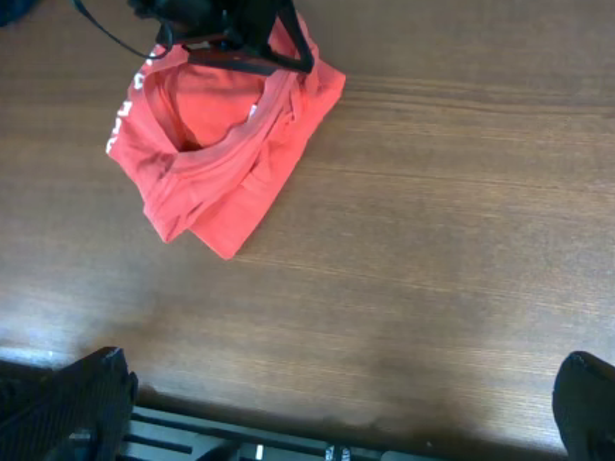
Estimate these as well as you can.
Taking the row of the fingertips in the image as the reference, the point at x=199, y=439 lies below it.
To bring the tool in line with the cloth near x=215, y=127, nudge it left.
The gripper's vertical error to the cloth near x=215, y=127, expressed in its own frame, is 4.4 centimetres down.
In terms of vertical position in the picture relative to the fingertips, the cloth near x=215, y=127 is further up.
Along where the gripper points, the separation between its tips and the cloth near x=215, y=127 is 36.4 centimetres.
